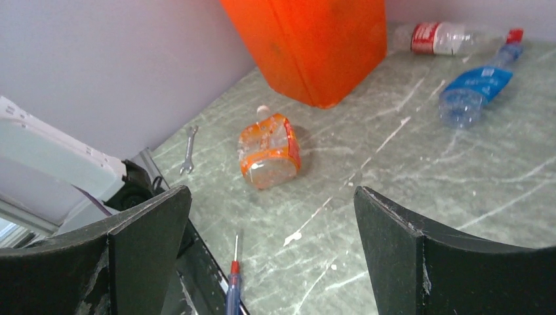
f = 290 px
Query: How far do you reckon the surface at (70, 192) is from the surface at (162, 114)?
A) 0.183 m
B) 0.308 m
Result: B
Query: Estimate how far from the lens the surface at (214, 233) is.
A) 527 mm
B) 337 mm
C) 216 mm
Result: A
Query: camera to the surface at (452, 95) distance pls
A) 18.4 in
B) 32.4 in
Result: A
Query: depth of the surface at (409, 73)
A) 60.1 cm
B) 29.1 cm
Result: A
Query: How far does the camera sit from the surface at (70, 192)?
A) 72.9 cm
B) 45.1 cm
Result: A
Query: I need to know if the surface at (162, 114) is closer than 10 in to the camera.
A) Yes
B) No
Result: B
